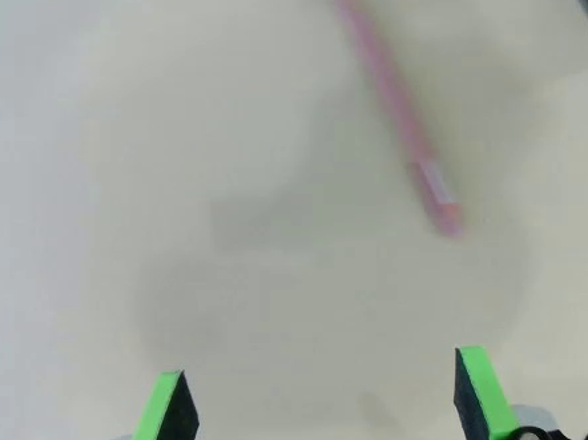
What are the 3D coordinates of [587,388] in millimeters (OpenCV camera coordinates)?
(194, 111, 266)

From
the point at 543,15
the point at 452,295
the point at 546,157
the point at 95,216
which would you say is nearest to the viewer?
the point at 543,15

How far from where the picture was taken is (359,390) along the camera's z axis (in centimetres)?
29.1

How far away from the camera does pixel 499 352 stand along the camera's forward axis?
26.8 cm

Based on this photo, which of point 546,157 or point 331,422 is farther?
point 331,422

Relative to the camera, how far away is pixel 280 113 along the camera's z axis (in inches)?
9.77

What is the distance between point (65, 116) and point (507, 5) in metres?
0.257

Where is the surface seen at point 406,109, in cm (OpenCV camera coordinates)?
(5.6, -5.6, 23.6)

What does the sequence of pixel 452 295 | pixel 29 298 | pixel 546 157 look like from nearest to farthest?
pixel 546 157 → pixel 452 295 → pixel 29 298

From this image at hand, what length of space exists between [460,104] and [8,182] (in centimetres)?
28.7

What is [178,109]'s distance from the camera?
256mm

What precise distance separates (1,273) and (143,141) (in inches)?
6.41

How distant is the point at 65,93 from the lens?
10.43 inches

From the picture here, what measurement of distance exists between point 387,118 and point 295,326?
13.2cm

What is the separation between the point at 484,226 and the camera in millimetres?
247

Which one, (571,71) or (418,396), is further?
(418,396)

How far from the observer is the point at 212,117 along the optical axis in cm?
25.5

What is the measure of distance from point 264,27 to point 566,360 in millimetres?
267

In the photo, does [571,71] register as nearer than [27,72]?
Yes

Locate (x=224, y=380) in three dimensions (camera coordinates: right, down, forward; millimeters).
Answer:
(-47, 106, 306)

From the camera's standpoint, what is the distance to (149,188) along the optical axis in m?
0.273

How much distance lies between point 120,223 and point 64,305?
84 mm

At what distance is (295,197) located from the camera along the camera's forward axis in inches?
10.24
